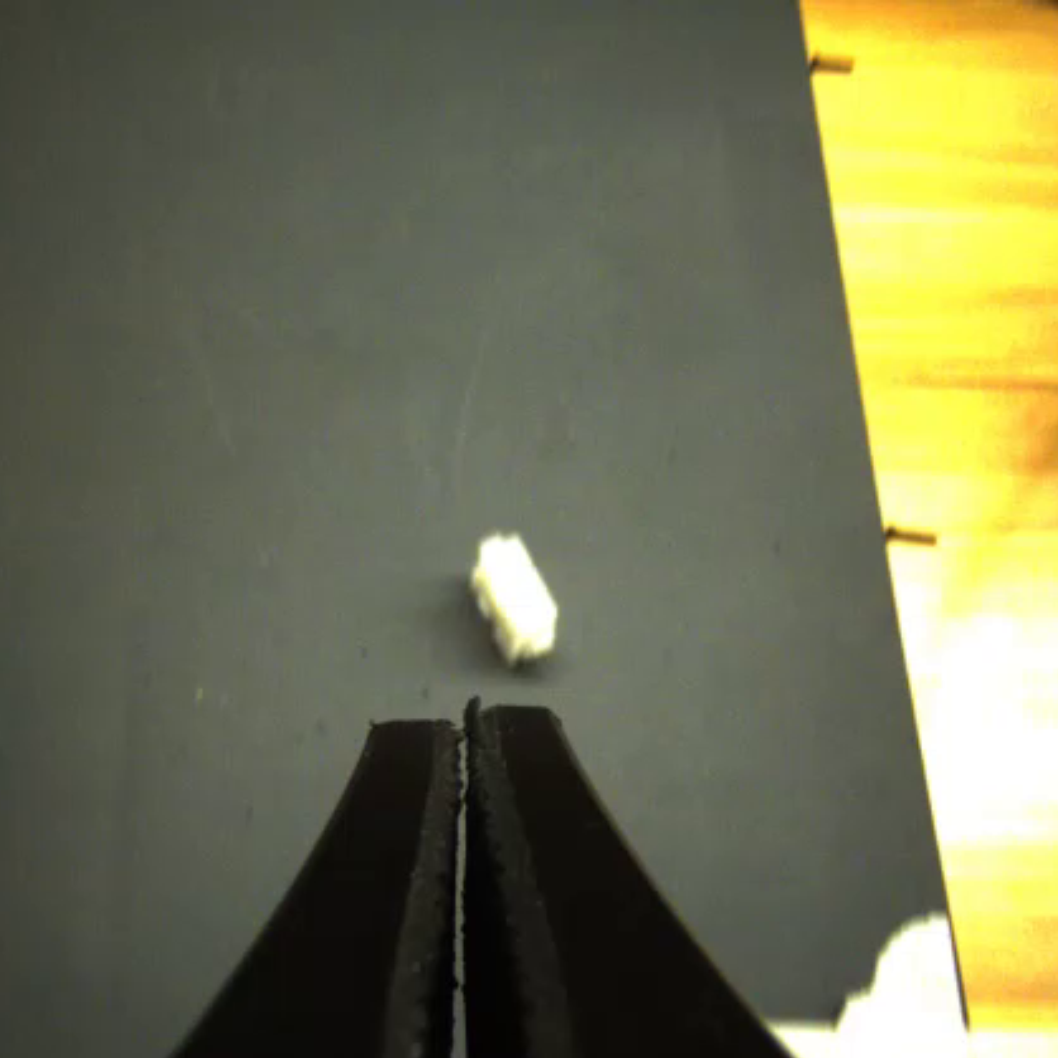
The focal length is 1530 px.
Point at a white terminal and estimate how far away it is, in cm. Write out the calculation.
Pixel: (510, 588)
Opposite edges: (481, 613), (543, 582)
Span in the image = sqrt((543 - 481)^2 + (613 - 582)^2) = 69 px
Physical span: about 1.5 cm
Distance from the camera = focal length * physical span / span in the image = 1530 * 1.5 / 69 = 33.3 cm
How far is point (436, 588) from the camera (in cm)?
33.3
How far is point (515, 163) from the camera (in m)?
0.389
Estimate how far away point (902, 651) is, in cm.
33.5
